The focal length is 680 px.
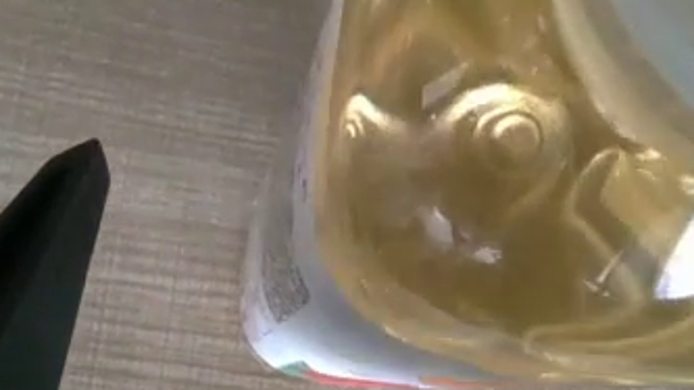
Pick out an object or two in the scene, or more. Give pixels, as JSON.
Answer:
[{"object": "bottle", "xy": [549, 197]}]

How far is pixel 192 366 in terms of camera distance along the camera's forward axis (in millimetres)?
194

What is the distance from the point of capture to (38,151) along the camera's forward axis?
0.201 m

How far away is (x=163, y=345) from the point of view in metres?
0.194

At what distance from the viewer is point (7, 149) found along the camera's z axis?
19.9 cm
